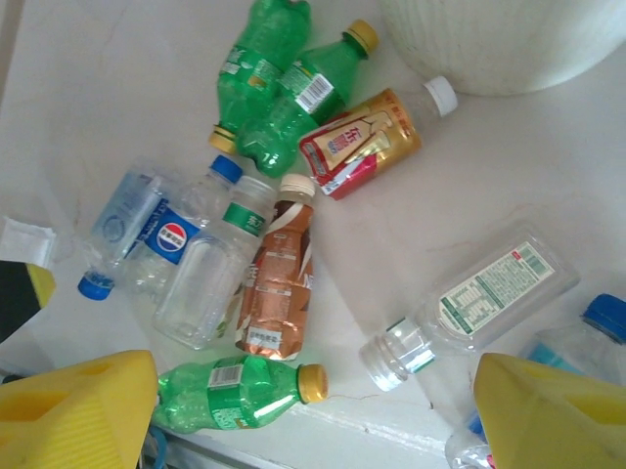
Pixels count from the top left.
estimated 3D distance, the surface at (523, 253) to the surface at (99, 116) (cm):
50.3
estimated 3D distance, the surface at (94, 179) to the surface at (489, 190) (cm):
45.1
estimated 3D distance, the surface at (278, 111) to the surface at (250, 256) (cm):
13.0
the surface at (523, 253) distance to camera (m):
0.256
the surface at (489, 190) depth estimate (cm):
32.3
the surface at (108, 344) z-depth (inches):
17.2
